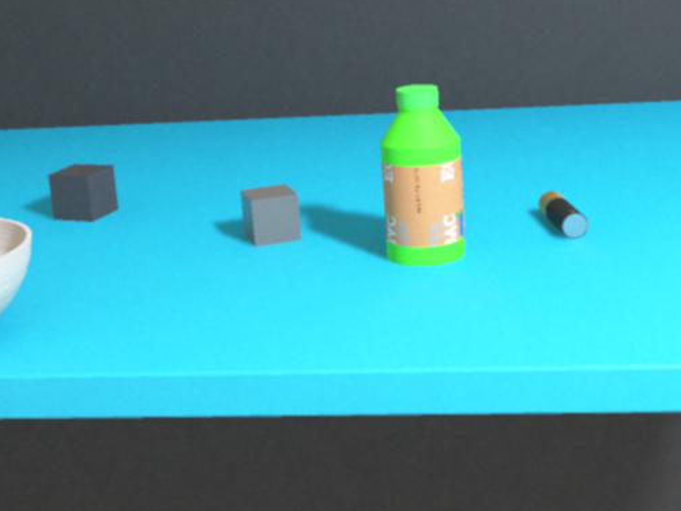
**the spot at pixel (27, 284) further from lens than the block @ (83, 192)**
No.

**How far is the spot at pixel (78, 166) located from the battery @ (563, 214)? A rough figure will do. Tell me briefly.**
45 cm or so.

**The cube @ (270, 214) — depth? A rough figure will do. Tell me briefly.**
107 cm from the camera.

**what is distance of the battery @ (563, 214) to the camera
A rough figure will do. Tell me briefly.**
103 cm.

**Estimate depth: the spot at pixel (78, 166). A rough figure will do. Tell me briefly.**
Roughly 121 cm from the viewpoint.

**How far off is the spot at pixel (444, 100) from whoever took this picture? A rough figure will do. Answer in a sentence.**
That's 154 cm.

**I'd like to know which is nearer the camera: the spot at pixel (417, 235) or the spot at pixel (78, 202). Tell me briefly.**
The spot at pixel (417, 235).

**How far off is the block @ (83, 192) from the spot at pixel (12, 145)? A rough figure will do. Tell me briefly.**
39 cm

